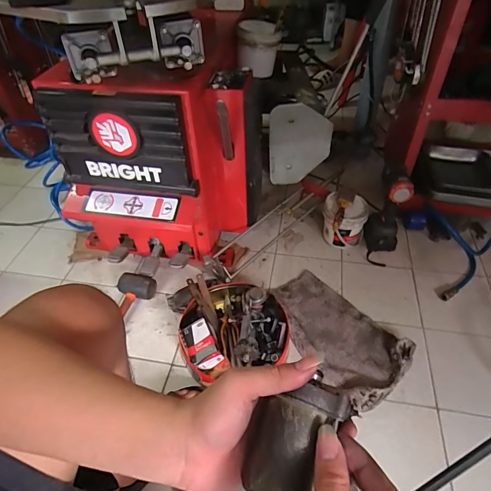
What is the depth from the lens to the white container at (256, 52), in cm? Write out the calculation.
Opposite edges: (259, 20), (259, 78)
Actual span parallel to the image plane ≈ 16.8 cm
Apparent span = 78 − 20 = 58 px
Focal length ≈ 370 px
Distance from the camera = focal length × actual span / apparent span = 370 × 16.8 / 58 = 107.2 cm
